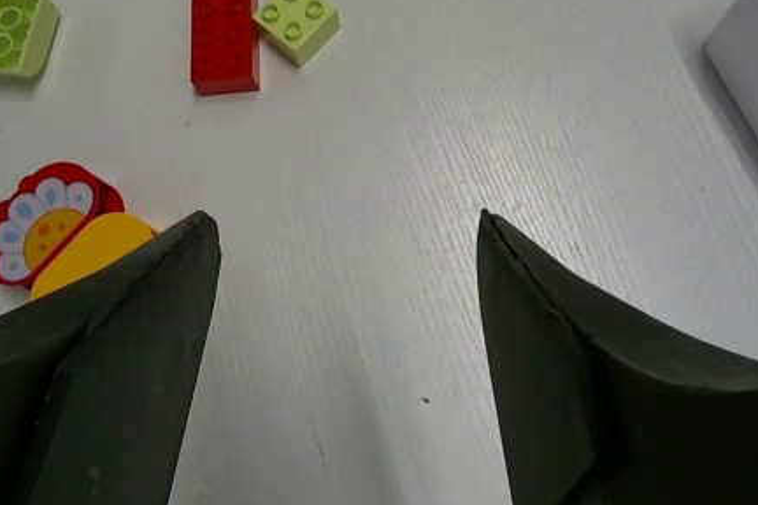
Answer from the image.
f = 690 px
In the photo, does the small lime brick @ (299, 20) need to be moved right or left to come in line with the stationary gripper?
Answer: right
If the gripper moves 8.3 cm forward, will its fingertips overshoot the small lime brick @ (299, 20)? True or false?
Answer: false
